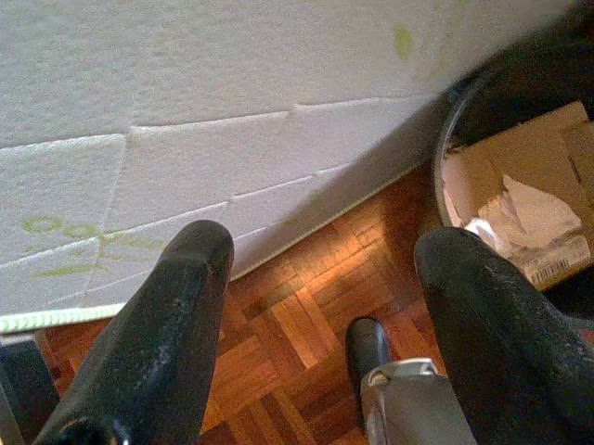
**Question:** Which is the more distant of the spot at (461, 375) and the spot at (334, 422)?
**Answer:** Comparing the spot at (334, 422) and the spot at (461, 375), the more distant object is the spot at (334, 422).

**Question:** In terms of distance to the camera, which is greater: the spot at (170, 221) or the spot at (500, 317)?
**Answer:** Between the spot at (500, 317) and the spot at (170, 221), the one that lies farther from the camera is the spot at (170, 221).

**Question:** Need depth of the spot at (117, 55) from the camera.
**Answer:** Along the camera's viewing axis, the spot at (117, 55) is 128 millimetres out.

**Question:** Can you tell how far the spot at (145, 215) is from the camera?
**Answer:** The range from the camera to the spot at (145, 215) is 238 millimetres.

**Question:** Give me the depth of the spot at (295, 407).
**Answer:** Along the camera's viewing axis, the spot at (295, 407) is 623 millimetres out.

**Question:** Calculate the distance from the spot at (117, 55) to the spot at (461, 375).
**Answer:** The spot at (117, 55) and the spot at (461, 375) sit about 141 millimetres from each other.

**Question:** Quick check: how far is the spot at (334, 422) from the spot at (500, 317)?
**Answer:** The segment joining the spot at (334, 422) and the spot at (500, 317) has a length of 623 millimetres.

